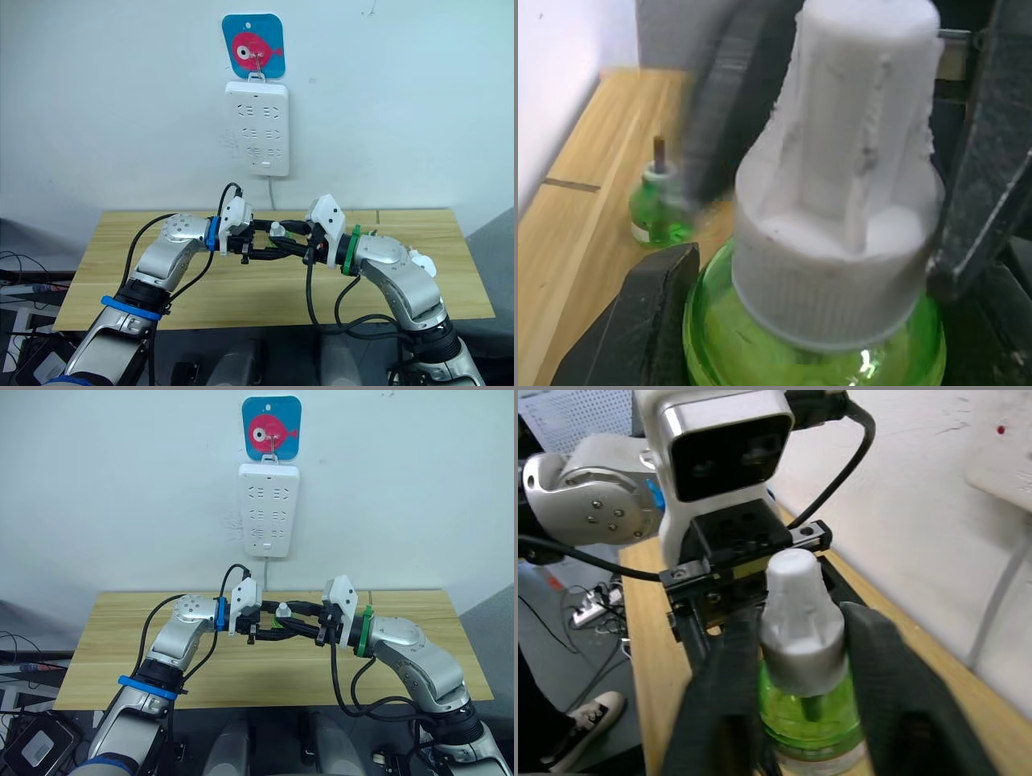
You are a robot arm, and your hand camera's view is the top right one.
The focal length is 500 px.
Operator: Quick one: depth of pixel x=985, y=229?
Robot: 6.2 cm
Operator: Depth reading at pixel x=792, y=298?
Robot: 6.0 cm
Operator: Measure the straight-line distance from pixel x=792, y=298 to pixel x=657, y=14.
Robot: 73.7 cm
